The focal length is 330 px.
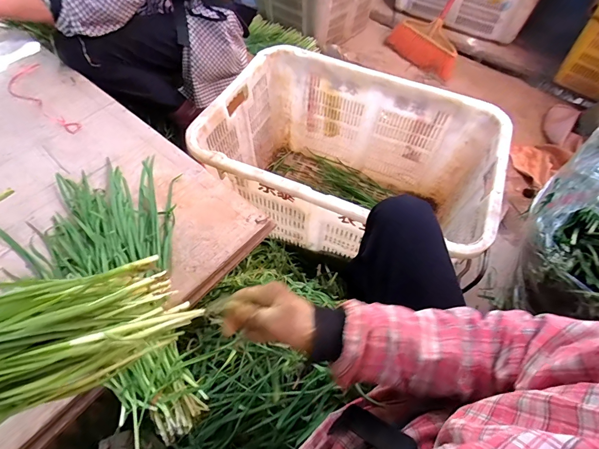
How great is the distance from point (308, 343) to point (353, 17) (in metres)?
1.568

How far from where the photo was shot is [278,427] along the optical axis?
517 millimetres

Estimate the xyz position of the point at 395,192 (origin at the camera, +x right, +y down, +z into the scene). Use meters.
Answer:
(0.313, -0.104, 1.094)

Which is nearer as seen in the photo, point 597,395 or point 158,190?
point 597,395

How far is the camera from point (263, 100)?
97.5 cm

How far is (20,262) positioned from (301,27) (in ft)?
4.407

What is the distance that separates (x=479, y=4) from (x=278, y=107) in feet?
3.456

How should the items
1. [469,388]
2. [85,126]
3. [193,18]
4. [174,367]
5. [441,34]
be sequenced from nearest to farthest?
1. [469,388]
2. [174,367]
3. [85,126]
4. [193,18]
5. [441,34]

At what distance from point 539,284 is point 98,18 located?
1.050m

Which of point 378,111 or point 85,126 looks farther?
point 378,111

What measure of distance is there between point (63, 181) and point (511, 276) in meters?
0.989

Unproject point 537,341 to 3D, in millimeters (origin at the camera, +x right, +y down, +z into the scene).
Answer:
(227, 112, 319)

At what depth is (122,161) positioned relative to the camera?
0.632m

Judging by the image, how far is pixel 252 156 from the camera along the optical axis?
1.048 meters

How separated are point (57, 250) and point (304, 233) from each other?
0.486 metres

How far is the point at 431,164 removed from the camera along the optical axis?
0.999 meters

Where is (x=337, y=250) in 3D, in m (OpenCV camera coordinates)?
(0.091, 0.062, 0.810)

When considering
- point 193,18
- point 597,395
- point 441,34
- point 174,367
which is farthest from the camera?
point 441,34

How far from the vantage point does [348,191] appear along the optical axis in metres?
1.067

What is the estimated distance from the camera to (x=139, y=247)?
0.520 meters

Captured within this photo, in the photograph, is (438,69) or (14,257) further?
(438,69)

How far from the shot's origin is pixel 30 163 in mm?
622

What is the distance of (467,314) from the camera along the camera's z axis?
14.73 inches
